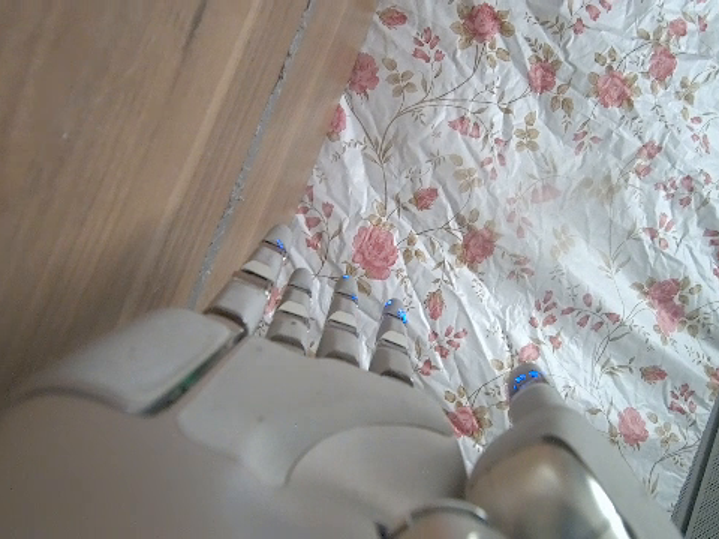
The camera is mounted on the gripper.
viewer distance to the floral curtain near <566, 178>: 22.1 inches.
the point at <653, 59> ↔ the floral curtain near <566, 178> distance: 9.0 inches.
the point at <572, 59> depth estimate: 21.5 inches.
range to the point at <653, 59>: 21.6 inches.
